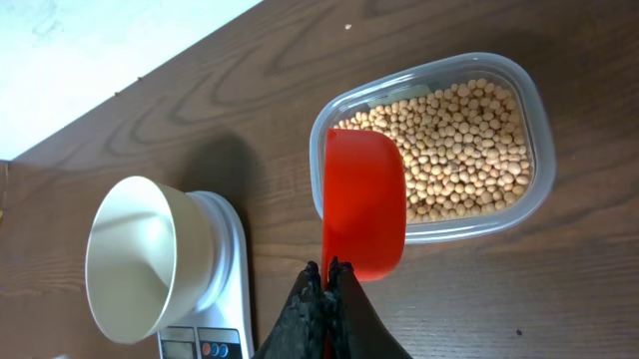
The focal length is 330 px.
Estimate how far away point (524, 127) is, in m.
0.196
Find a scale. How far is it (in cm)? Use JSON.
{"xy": [212, 334], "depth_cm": 36.2}
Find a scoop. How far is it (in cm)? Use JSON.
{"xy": [364, 183], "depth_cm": 10.2}
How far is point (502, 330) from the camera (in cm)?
23.8
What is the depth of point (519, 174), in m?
0.201
